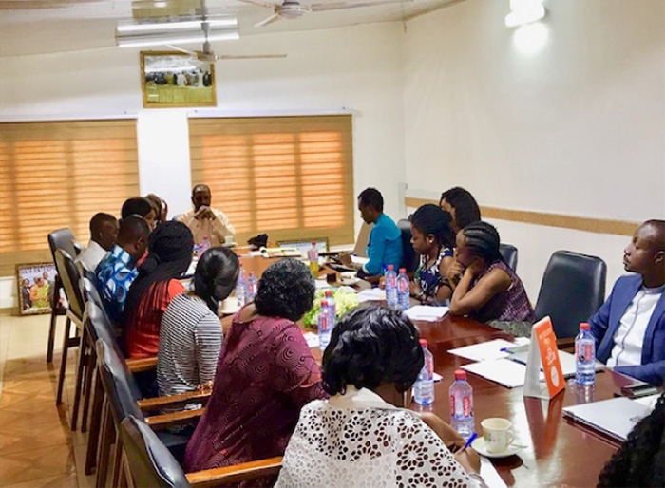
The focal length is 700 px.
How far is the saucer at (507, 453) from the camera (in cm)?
174.7
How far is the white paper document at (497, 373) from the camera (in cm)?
235.7
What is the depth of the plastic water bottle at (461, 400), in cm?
194.1
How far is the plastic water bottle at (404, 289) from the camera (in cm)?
357.1
